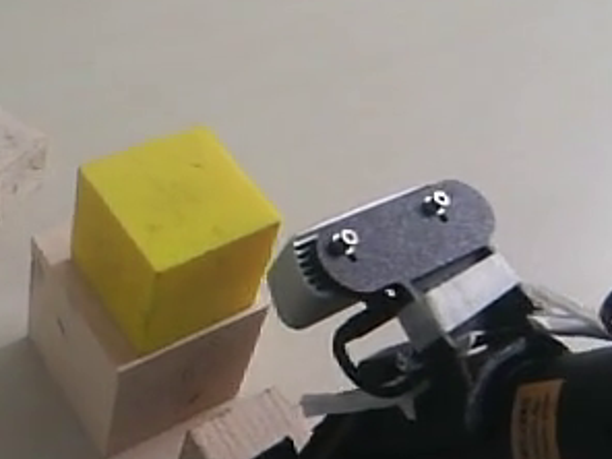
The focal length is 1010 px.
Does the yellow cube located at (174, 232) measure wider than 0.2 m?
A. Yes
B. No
B
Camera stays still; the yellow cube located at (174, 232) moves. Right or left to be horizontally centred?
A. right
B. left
A
